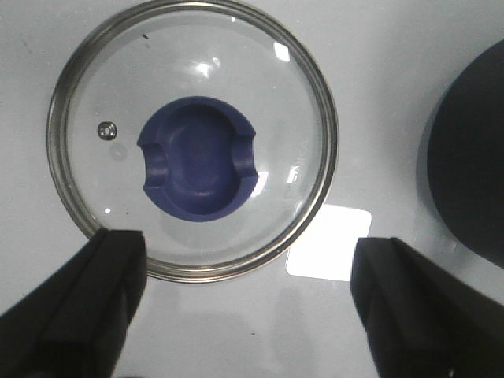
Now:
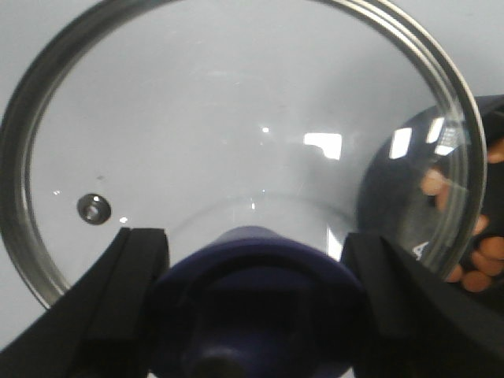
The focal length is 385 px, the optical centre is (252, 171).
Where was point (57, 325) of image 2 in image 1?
on the gripper
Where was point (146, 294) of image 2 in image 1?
on the gripper
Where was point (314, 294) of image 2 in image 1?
moved
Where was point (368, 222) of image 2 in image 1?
[437, 152]
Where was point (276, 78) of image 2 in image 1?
out of view
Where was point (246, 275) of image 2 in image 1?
moved
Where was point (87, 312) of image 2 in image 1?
on the gripper
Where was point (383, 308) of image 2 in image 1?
on the gripper
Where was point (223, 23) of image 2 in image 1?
out of view
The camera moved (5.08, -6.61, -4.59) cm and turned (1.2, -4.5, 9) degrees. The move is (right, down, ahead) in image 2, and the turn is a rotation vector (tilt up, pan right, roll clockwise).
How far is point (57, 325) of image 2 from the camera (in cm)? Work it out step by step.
In image 1: it moves with the camera, so can't triangulate
Depth ≈ 7.2 cm
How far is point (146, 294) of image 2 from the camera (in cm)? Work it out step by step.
In image 1: it moves with the camera, so can't triangulate
Depth ≈ 8.5 cm
